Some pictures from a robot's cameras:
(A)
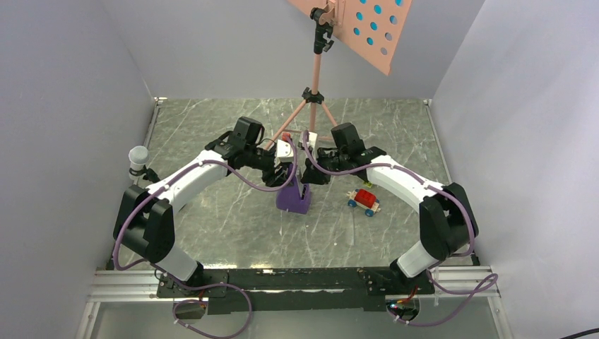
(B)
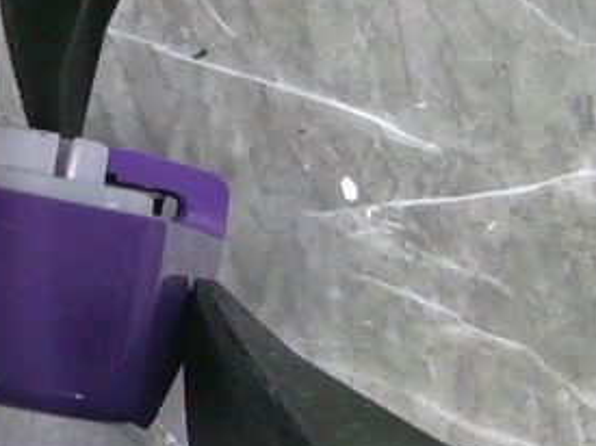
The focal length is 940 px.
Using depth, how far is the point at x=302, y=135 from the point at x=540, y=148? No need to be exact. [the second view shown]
approx 78 mm
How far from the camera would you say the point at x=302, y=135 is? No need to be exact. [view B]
Depth: 320 mm.
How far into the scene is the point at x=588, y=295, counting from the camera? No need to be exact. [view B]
332 mm.
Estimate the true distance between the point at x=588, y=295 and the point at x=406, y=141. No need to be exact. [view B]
Close to 75 mm.
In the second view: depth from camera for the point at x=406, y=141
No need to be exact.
It's 327 mm away.
